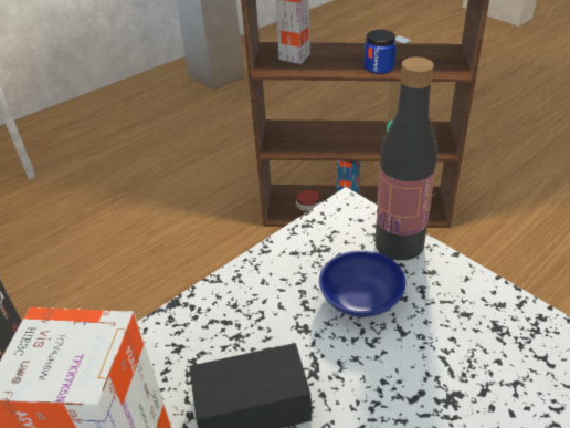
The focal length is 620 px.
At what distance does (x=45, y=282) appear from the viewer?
1977mm

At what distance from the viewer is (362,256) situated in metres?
0.69

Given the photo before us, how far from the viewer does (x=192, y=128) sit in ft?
8.62

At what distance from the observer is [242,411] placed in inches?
20.72

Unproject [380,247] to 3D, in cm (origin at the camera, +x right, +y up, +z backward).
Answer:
(11.2, -3.9, -72.2)

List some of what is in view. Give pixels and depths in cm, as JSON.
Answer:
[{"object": "box", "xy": [78, 403], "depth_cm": 36.9}, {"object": "bowl", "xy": [362, 283], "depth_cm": 68.6}, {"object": "bottle", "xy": [407, 167], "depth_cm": 63.3}]

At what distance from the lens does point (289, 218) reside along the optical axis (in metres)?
2.14

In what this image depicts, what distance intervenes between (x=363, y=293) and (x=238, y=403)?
0.21 meters

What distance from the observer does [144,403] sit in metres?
0.45

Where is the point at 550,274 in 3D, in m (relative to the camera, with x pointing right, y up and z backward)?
(0.837, -0.190, -1.883)

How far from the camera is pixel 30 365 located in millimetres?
393

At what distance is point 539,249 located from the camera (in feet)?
6.47
